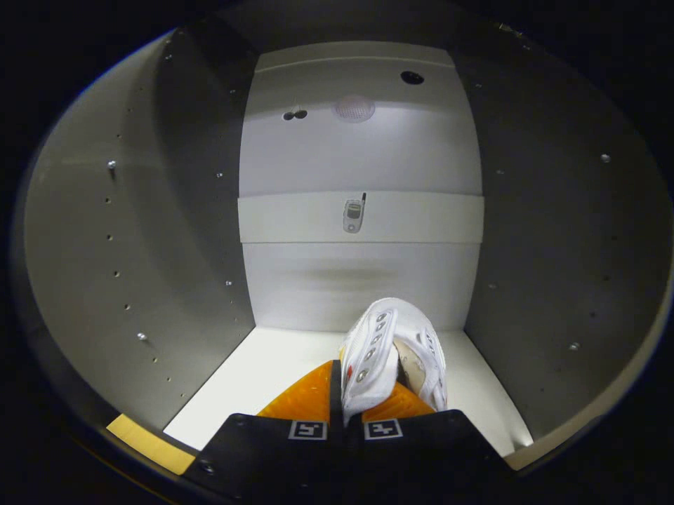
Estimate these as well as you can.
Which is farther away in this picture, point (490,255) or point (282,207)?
point (282,207)
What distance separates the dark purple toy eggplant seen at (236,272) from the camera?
I can't tell, because I don't see any dark purple toy eggplant.
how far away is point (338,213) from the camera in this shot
288 mm
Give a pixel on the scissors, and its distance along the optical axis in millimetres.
I can't see the scissors here.
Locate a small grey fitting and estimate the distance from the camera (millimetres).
(354,214), 285 mm
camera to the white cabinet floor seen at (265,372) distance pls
232 mm
